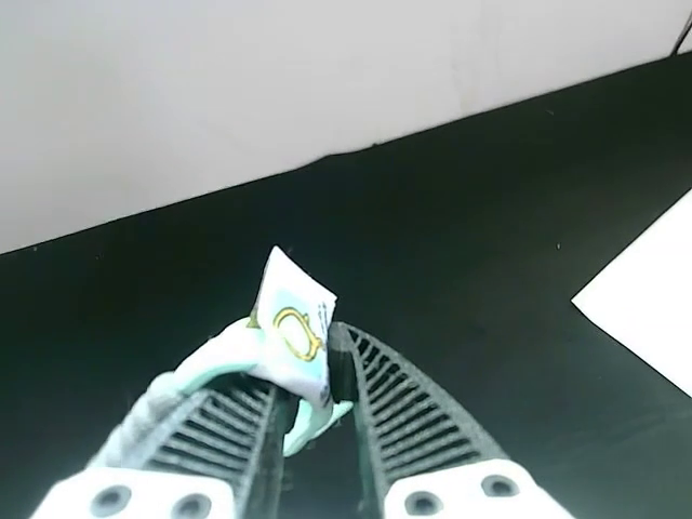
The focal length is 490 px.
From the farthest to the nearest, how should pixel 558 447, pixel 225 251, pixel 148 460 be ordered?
pixel 225 251 > pixel 558 447 > pixel 148 460

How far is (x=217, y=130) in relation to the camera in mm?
444

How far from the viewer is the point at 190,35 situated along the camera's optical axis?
1.215 feet

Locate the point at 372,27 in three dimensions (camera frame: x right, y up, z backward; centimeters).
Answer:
(2.6, 18.2, -39.9)

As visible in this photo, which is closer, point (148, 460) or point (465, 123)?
point (148, 460)

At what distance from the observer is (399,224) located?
0.425m

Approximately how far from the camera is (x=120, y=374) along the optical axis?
39.2cm

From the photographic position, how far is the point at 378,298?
1.278 feet

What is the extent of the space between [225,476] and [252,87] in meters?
0.384

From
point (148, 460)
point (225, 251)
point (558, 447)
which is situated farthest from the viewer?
point (225, 251)

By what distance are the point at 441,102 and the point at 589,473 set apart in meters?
0.332

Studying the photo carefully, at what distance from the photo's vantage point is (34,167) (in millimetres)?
435

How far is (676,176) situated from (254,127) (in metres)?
0.361

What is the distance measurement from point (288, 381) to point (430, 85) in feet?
1.335

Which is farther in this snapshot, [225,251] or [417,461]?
[225,251]

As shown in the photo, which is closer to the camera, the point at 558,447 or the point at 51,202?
the point at 558,447

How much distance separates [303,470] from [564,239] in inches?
10.36

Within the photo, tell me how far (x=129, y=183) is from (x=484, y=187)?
0.332 meters

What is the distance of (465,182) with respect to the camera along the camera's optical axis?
438mm

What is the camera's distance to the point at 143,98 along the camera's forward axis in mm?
405

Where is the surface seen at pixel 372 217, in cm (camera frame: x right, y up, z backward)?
(2.9, 3.0, -43.4)

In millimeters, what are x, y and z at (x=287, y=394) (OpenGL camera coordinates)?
(-12, -31, -107)

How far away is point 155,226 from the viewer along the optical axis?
0.473 metres
